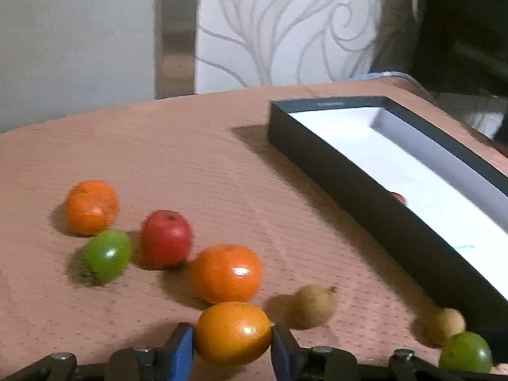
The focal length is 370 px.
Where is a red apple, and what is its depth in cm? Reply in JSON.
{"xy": [165, 233], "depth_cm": 21.4}
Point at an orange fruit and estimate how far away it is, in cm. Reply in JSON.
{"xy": [232, 332], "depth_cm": 14.6}
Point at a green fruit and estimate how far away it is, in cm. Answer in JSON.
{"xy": [466, 351], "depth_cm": 13.7}
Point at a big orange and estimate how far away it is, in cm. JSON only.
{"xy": [91, 203], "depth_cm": 23.3}
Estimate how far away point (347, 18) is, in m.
0.602
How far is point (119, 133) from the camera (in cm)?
36.6
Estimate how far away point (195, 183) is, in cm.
30.3
